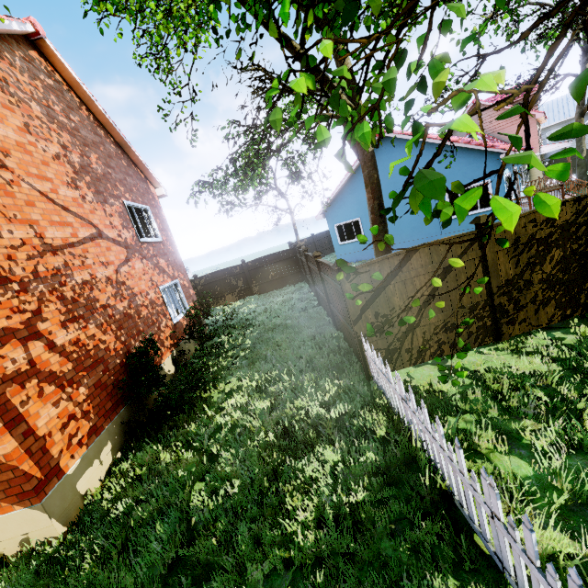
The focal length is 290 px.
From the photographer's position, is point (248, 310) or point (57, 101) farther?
point (248, 310)

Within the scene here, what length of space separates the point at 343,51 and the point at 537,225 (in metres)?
5.00

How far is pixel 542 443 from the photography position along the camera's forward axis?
352 centimetres

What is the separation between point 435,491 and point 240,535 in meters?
2.44

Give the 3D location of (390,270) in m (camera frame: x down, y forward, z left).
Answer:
(-0.45, 5.68, -1.85)

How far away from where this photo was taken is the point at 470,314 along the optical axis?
5945 millimetres

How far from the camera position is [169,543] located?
363cm

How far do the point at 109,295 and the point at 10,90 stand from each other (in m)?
4.64

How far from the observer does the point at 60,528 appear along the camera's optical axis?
437 centimetres

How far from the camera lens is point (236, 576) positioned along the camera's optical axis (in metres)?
3.20

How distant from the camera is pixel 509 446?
3658 mm

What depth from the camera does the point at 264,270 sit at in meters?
18.5

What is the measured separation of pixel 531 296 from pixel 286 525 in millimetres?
6098

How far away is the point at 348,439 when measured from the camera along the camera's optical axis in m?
4.43

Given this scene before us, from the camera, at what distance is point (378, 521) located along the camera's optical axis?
3260mm

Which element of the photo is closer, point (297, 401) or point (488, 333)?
point (297, 401)

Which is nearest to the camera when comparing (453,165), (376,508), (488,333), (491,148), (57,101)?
(376,508)

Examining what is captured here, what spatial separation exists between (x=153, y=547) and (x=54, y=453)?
90.4 inches

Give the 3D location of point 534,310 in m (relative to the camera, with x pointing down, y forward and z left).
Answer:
(0.35, 6.00, -4.90)

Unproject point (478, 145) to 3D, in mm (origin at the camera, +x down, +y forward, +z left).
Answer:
(-6774, 13422, -8410)

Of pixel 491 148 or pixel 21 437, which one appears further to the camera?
pixel 491 148

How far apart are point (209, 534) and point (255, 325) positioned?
9104mm

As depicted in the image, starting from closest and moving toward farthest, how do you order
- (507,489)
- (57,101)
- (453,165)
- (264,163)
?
(507,489) → (57,101) → (264,163) → (453,165)
